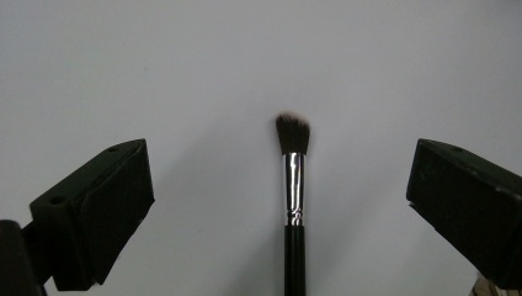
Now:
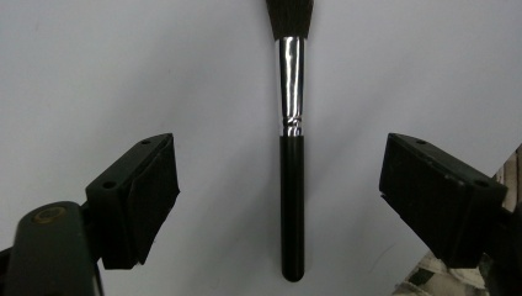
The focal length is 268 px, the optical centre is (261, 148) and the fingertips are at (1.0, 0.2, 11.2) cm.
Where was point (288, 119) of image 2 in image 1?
[292, 211]
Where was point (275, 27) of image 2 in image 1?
[282, 146]
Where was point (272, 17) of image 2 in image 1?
[281, 139]
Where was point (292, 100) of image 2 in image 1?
[295, 196]
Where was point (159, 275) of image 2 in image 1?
out of view
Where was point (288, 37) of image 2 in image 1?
[293, 153]
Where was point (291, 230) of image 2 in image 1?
out of view
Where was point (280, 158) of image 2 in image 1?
[284, 244]
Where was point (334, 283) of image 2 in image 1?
out of view
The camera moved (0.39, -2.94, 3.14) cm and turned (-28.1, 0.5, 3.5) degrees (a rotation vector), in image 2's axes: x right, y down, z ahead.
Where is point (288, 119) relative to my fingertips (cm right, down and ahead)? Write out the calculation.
Same point in image 1: (292, 211)
Lens distortion: small
Without the rotation = (292, 211) rotated by (28.1, -0.5, -3.5) degrees = (290, 75)
Parallax in y = 75 − 119 = -44 px
Pixels from centre = 75 − 148 = -73 px
Depth = (focal length × move down − pixels from centre × move ahead) ÷ parallax = (268 × (-2.94) − (-73) × 3.14) ÷ (-44) = (-787.92 − (-229.22)) ÷ (-44) = -558.7 ÷ (-44) = 12.7 cm
Right of the camera = (x − centre x) × depth ÷ focal length = (288 − 261) × 12.7 ÷ 268 = 1.3 cm
Down from the camera = (y − centre y) × depth ÷ focal length = (119 − 148) × 12.7 ÷ 268 = -1.4 cm
From the fingertips = (right, down, depth) − fingertips = (1.3, -1.4, 12.7) − (1.0, 0.2, 11.2) = (0.3, -1.6, 1.5) cm
If I closed now, would that point be between the fingertips? no
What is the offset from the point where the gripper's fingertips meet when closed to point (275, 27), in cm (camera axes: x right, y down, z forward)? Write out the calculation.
Same point in image 1: (282, 146)
Lens distortion: small
Without the rotation = (282, 146) rotated by (28.1, -0.5, -3.5) degrees = (278, 1)
Parallax in y = 1 − 27 = -26 px
Pixels from centre = 1 − 148 = -147 px
Depth = (focal length × move down − pixels from centre × move ahead) ÷ parallax = (268 × (-2.94) − (-147) × 3.14) ÷ (-26) = (-787.92 − (-461.58)) ÷ (-26) = -326.34 ÷ (-26) = 12.6 cm
Right of the camera = (x − centre x) × depth ÷ focal length = (275 − 261) × 12.6 ÷ 268 = 0.7 cm
Down from the camera = (y − centre y) × depth ÷ focal length = (27 − 148) × 12.6 ÷ 268 = -5.7 cm
From the fingertips = (right, down, depth) − fingertips = (0.7, -5.7, 12.6) − (1.0, 0.2, 11.2) = (-0.3, -5.9, 1.4) cm
If I closed now, would that point be between the fingertips? no
